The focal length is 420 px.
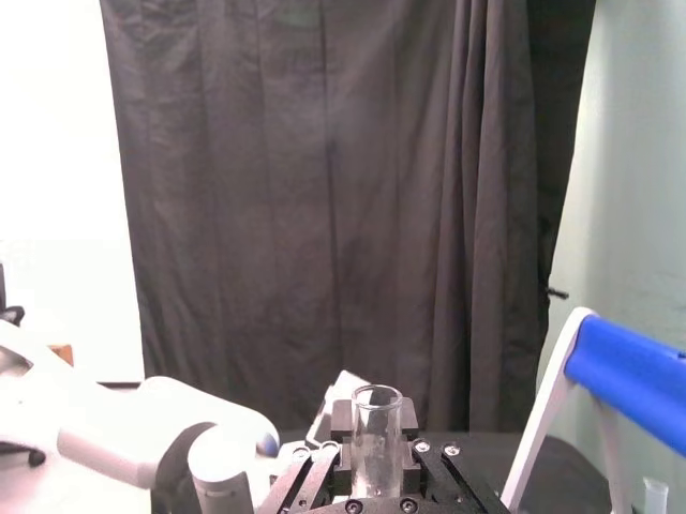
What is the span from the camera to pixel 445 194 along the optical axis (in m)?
0.996

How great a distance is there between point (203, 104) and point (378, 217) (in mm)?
626

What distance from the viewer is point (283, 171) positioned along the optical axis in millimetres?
1209

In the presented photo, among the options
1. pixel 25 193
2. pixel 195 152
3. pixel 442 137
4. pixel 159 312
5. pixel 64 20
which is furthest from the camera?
pixel 25 193

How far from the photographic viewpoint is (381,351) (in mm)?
1216

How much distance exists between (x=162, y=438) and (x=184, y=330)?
1.018 meters

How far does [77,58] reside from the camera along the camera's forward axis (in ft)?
6.580

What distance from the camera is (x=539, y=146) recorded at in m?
1.016

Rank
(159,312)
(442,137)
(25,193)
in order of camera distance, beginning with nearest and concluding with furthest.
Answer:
(442,137) < (159,312) < (25,193)

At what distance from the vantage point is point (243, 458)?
0.370 m

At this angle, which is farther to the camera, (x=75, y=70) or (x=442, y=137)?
(x=75, y=70)

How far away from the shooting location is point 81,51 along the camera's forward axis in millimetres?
1998

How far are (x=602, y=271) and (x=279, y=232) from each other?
865 mm

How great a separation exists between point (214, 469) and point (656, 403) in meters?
0.370

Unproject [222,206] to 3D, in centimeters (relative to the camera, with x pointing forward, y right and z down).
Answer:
(126.6, -37.4, -17.4)

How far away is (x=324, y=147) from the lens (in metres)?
1.176

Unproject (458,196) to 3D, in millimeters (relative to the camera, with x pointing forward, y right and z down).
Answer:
(979, 258, -157)

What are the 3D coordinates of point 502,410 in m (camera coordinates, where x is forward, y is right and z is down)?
(0.837, 0.309, 0.293)

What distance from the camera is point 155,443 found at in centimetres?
39.3

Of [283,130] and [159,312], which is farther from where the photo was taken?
[159,312]

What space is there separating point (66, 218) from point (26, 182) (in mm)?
292

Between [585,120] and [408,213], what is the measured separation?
53.4 cm
